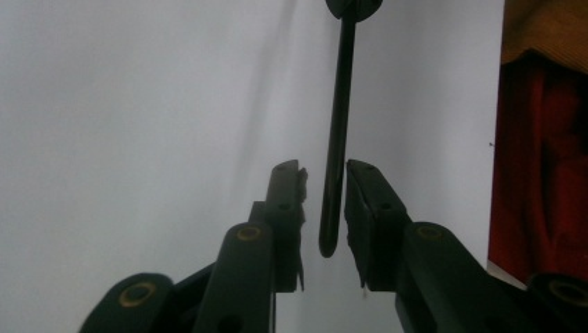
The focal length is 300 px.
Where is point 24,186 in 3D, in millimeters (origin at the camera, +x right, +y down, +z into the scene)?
(-121, 9, 134)

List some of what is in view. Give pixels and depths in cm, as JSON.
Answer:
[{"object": "pen", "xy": [337, 139], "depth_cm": 8.6}]

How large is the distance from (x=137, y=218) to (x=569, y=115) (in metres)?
0.296

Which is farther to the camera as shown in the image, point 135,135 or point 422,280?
point 135,135

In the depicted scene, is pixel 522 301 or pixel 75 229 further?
pixel 75 229

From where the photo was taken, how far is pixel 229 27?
0.158 m

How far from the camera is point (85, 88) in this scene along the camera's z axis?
5.65 inches

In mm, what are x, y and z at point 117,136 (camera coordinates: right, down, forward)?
(-85, -14, 143)

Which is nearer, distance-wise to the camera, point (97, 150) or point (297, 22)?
point (97, 150)

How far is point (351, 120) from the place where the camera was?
0.528ft

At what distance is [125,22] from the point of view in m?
0.151

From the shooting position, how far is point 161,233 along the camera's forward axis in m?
0.140

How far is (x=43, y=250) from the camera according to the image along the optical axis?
5.18 inches

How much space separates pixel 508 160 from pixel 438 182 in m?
0.105

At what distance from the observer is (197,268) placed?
14.0cm

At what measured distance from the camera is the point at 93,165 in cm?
13.9

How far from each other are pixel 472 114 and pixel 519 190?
0.090 meters

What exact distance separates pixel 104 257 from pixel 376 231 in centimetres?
12.5
